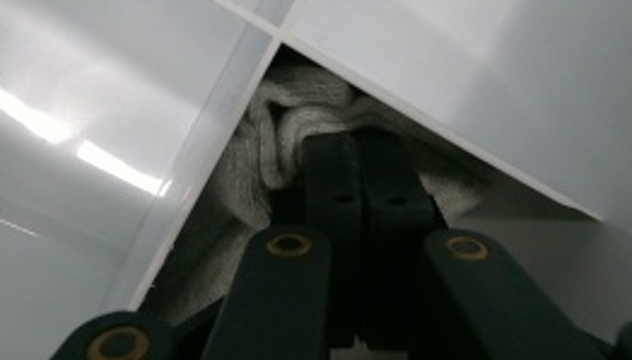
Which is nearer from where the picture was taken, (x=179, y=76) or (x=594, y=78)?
(x=594, y=78)

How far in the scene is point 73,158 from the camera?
0.12 m

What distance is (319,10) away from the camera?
119 mm

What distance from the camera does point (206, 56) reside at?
0.12 meters

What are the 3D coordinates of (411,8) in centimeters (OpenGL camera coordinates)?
(2.3, 4.1, -12.2)

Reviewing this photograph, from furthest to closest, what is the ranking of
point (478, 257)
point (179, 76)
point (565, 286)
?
1. point (179, 76)
2. point (565, 286)
3. point (478, 257)

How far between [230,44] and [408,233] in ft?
0.22

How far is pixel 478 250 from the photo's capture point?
0.210ft

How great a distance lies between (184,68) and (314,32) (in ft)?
0.10

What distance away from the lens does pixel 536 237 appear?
0.10 m

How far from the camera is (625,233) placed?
8.1cm

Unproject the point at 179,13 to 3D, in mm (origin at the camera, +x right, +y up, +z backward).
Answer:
(-31, 37, -115)

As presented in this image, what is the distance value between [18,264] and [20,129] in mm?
30

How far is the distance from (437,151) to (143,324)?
66mm

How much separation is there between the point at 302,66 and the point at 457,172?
3.7cm

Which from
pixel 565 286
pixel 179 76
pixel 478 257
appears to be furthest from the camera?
pixel 179 76

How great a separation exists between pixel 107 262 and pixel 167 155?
1.20 inches

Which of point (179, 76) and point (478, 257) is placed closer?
point (478, 257)

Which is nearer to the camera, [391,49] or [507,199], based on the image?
[507,199]

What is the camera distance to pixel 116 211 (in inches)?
5.03

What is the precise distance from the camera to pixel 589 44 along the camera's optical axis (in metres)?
0.10

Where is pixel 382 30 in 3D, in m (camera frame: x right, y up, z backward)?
(0.016, 0.036, -0.123)

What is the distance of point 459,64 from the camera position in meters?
0.13
